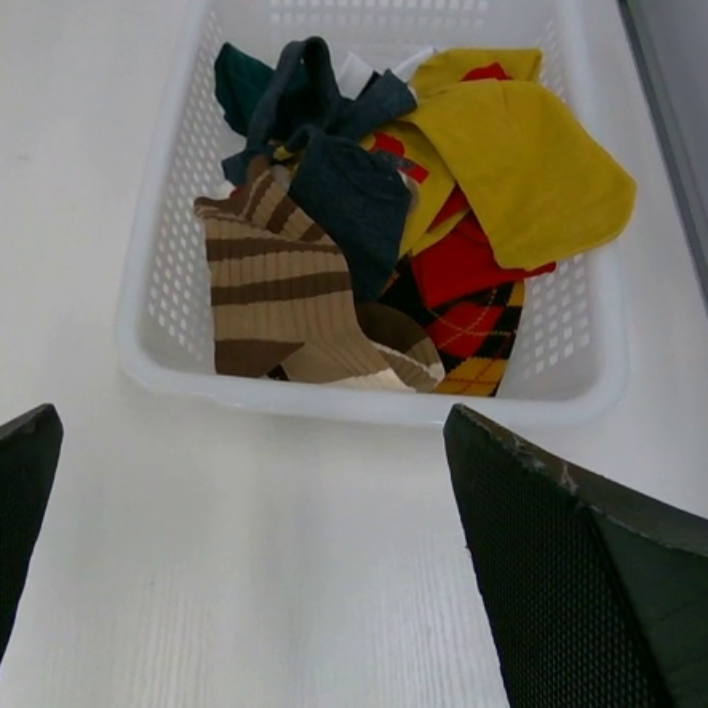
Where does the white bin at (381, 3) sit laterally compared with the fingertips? Just about 0.093 m right.
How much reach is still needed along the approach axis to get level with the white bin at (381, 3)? Estimated 0.414 m.
